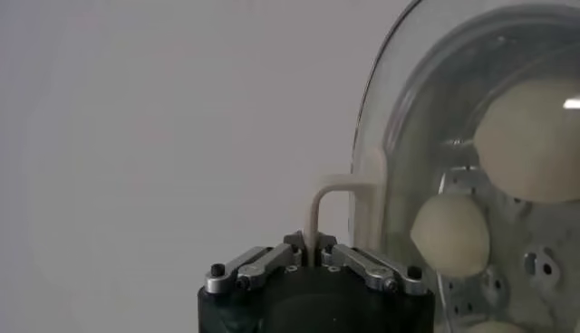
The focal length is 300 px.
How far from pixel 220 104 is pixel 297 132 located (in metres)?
0.129

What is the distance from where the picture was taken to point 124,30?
43.7 centimetres

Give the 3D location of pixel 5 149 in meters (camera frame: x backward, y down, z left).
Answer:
(-0.467, -0.028, 0.451)

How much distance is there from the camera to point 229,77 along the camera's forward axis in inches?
17.99

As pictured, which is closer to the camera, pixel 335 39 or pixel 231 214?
pixel 335 39

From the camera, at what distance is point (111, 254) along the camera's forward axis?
513mm

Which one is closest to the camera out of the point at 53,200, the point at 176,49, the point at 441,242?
the point at 441,242

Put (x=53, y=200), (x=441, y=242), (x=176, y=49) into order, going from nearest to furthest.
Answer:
(x=441, y=242), (x=176, y=49), (x=53, y=200)

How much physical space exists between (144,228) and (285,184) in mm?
251

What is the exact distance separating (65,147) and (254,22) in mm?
357

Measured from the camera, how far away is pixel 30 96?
453mm

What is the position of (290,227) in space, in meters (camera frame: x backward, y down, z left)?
(-0.519, 0.104, 0.002)

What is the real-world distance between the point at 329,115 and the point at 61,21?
1.390 feet

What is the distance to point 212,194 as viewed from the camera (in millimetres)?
498

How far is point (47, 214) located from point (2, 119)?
16.0cm

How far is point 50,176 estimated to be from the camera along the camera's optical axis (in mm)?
479

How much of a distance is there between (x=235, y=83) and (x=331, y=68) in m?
0.151

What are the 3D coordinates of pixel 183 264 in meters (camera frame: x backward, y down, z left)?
(-0.524, 0.171, 0.191)

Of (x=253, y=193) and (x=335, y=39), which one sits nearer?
(x=335, y=39)

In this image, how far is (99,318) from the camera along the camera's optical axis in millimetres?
538

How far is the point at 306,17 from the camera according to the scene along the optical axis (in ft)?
1.466

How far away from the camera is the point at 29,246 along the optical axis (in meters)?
0.502
